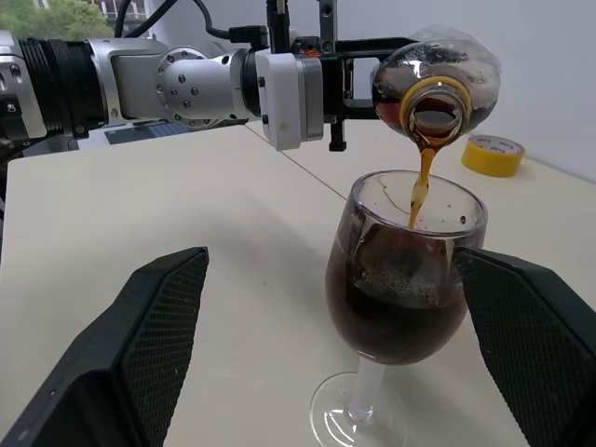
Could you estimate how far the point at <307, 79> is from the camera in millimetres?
roughly 197 mm
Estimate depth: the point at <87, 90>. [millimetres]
roughly 251 mm
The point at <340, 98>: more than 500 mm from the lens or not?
nope
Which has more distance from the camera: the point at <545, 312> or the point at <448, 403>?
the point at <448, 403>
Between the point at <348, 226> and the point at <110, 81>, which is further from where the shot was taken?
the point at <110, 81>
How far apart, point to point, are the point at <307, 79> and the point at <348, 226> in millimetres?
roughly 84 mm
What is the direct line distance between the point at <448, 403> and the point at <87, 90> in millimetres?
roughly 340 mm
